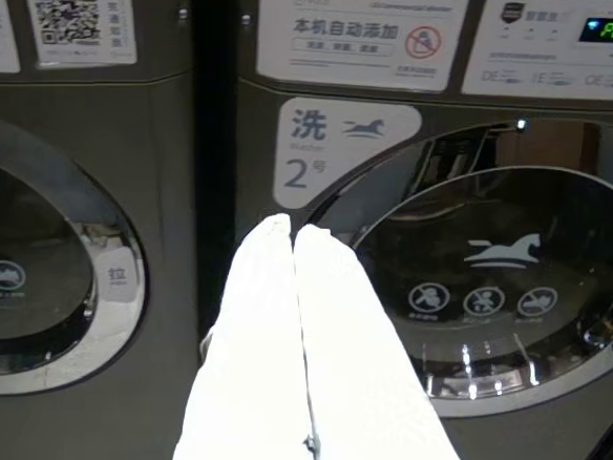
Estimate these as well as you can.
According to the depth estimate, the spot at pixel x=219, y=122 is 0.84 meters from the camera.
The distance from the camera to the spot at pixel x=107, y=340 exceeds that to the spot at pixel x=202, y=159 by 0.13 meters.
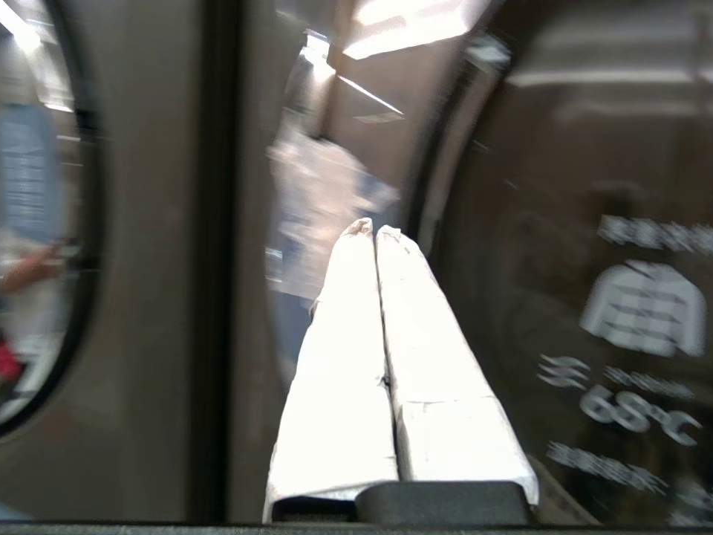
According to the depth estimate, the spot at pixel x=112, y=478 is 0.39 meters from the camera.
